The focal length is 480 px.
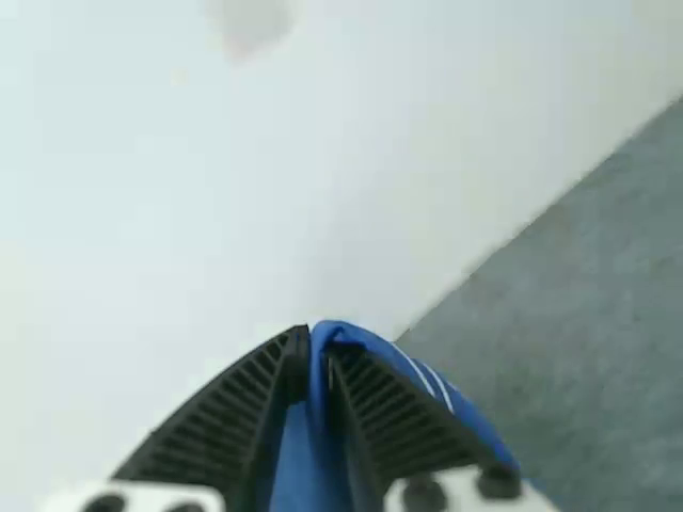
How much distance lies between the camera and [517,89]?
525 mm

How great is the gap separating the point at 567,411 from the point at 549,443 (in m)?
0.033

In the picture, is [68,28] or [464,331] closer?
[68,28]

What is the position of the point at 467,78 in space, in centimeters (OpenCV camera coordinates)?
(13.3, -18.5, 50.1)

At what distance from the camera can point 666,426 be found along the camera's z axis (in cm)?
37.0

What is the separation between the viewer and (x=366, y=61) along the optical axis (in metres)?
0.463

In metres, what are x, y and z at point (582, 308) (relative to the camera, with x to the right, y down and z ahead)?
(0.237, 0.050, 0.473)

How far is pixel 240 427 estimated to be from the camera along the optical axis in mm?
93

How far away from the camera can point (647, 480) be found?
1.150ft

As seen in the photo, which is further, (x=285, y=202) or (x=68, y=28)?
(x=285, y=202)

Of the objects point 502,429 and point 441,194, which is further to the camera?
point 441,194

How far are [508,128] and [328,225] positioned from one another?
23.2 centimetres

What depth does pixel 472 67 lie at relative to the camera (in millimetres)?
498

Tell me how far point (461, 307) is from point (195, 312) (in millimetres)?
291

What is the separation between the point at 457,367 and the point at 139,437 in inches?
13.26

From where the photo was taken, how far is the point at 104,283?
1.419ft

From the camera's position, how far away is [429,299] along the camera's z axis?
0.588 meters
